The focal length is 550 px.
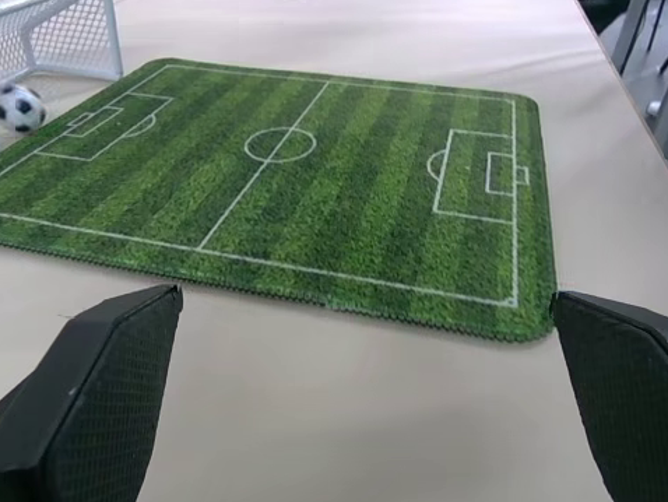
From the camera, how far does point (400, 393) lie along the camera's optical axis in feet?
0.475

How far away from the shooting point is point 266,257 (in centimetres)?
18.9

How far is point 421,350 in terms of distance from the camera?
0.157 m

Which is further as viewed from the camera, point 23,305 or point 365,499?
point 23,305

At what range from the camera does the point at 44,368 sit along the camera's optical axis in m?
0.066

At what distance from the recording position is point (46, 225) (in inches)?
8.02

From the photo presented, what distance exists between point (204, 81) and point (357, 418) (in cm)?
25.3

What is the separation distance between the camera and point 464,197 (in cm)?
22.4

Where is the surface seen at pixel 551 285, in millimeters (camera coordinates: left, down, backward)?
(-71, 11, -179)

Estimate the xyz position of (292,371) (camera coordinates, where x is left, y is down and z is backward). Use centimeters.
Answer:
(1.1, 3.3, -15.0)

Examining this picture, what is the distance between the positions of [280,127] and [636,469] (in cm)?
23.3

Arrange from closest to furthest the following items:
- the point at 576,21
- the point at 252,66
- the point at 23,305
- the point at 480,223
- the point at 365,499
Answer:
the point at 365,499 → the point at 23,305 → the point at 480,223 → the point at 252,66 → the point at 576,21

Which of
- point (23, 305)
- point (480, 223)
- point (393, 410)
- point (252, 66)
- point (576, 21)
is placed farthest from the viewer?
point (576, 21)

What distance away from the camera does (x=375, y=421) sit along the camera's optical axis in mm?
137

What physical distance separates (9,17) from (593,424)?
0.887 feet

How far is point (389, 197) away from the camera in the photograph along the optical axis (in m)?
0.223

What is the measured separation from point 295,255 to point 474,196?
8.1 centimetres

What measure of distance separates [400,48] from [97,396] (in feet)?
1.213

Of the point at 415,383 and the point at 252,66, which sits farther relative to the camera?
the point at 252,66

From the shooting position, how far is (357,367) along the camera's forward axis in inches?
5.99

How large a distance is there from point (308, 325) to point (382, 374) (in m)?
0.028

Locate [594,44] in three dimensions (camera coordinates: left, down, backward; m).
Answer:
(-0.195, -0.155, -0.416)
